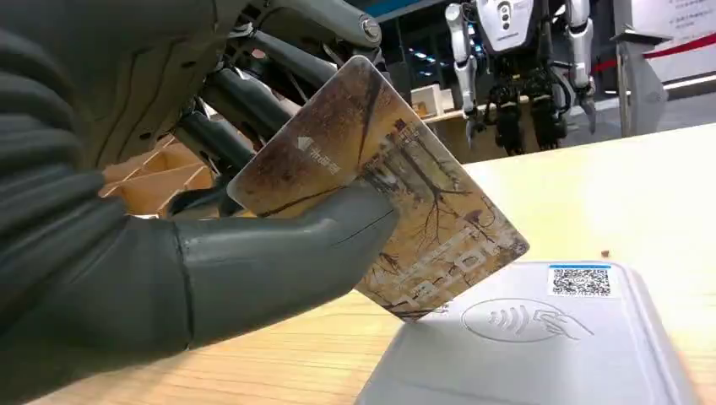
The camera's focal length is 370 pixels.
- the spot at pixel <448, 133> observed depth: 2.6 m
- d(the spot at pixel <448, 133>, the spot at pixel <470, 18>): 0.8 m
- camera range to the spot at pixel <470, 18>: 2.0 m
